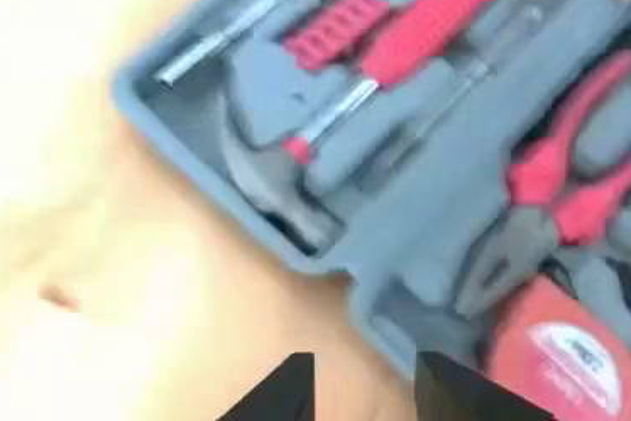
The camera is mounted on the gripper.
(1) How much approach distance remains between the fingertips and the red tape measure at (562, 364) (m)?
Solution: 0.09 metres
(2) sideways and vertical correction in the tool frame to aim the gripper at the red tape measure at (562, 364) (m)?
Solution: right 0.09 metres, down 0.05 metres
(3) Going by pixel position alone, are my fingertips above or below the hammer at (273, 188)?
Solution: below
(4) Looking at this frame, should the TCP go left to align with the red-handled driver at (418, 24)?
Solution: no
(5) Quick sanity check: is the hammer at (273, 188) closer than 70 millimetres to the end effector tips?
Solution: no
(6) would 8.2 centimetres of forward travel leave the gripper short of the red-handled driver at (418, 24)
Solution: yes
